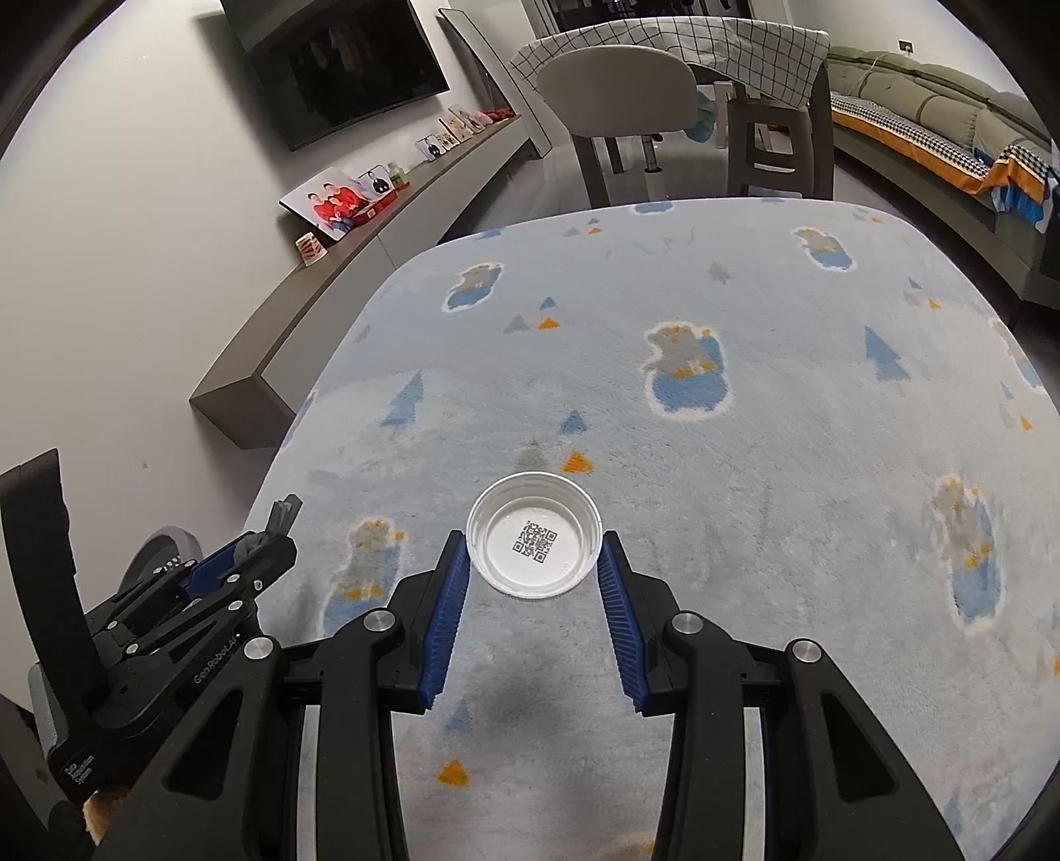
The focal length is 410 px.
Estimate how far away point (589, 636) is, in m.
0.16
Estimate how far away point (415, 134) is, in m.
1.45
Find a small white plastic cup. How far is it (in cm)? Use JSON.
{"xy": [511, 507], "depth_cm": 13.2}
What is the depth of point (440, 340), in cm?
33.4
